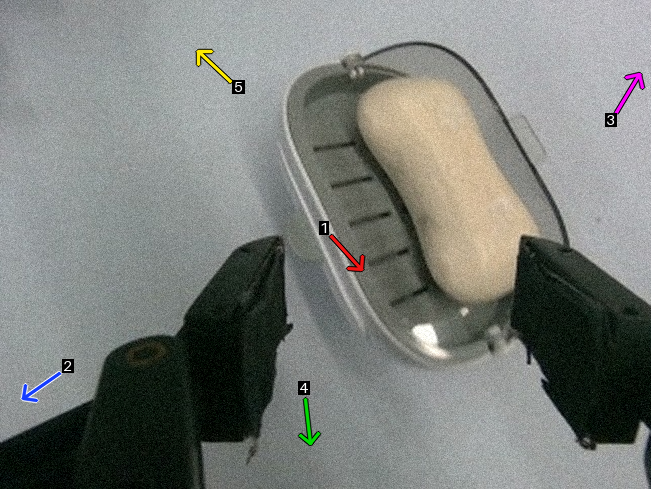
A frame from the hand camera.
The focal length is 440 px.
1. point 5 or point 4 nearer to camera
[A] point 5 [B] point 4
B
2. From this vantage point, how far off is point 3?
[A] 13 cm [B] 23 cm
B
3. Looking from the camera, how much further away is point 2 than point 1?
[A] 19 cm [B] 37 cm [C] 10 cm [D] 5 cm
D
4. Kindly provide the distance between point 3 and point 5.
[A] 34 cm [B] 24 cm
B
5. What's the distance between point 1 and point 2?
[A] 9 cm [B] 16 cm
B
